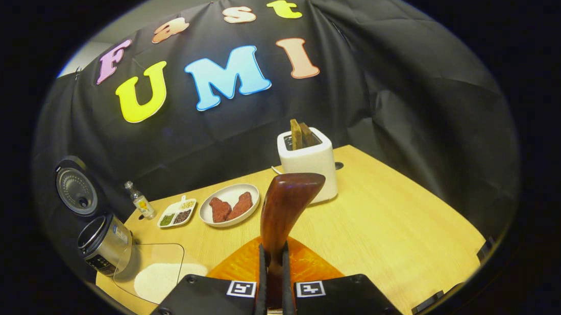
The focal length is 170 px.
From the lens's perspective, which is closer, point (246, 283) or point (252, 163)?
point (246, 283)

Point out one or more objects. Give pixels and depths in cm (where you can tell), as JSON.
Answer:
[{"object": "wooden spoon", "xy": [285, 205], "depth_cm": 8.7}, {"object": "plate", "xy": [227, 193], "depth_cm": 54.5}, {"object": "small bottle", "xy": [140, 200], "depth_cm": 46.0}, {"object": "rice cooker", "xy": [100, 243]}, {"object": "toaster", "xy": [308, 159], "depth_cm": 32.8}]

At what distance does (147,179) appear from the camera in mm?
691

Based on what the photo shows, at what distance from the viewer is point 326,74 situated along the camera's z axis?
0.76m

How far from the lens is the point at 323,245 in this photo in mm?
260

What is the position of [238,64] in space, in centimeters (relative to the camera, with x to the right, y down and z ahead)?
(-19.8, -52.4, 66.8)

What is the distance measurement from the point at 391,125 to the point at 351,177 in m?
0.51

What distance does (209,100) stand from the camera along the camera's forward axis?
688 millimetres

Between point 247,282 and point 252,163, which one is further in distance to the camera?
point 252,163

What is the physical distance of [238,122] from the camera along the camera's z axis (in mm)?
748

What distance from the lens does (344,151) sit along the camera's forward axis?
636 mm

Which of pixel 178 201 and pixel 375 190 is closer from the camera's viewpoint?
pixel 375 190

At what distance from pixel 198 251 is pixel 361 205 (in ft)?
1.35

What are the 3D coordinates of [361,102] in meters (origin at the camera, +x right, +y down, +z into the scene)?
(0.451, -0.354, 0.788)

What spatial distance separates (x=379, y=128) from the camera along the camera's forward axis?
2.535 feet

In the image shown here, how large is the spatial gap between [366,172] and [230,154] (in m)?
0.61

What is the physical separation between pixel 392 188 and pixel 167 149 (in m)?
0.94

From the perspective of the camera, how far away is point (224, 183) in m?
0.66
